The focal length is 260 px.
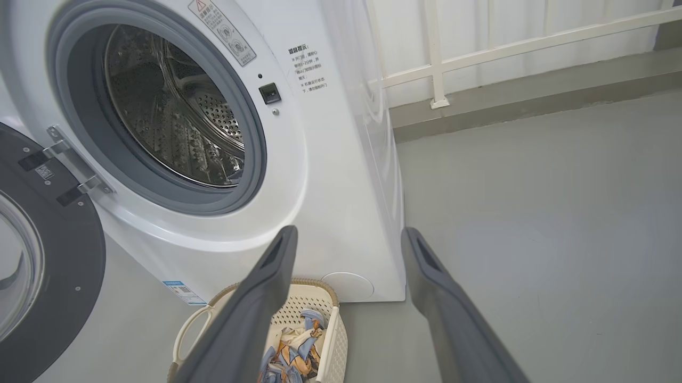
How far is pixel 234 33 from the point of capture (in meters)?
0.29

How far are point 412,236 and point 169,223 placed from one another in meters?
0.57

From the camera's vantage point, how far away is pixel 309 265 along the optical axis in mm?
495

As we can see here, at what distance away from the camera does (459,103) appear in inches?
40.59

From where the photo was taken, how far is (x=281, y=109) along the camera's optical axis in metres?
0.33

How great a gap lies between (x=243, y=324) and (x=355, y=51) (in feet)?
1.16

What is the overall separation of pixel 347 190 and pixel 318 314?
0.28 metres

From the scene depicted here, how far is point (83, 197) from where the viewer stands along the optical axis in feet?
1.46

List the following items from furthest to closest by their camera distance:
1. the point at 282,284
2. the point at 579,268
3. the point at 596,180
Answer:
the point at 596,180 > the point at 579,268 > the point at 282,284

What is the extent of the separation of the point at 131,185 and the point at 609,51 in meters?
1.54

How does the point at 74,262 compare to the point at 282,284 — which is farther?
the point at 74,262

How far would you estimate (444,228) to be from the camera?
0.67 m

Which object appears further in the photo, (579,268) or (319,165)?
(579,268)

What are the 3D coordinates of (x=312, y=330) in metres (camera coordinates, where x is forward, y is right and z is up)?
(0.467, -0.052, -0.249)

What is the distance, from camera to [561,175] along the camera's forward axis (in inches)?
26.77

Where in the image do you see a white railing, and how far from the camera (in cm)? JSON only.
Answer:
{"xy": [437, 68], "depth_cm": 98.4}

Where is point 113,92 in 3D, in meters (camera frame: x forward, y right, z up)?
(0.456, -0.414, 0.182)

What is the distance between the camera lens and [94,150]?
430mm
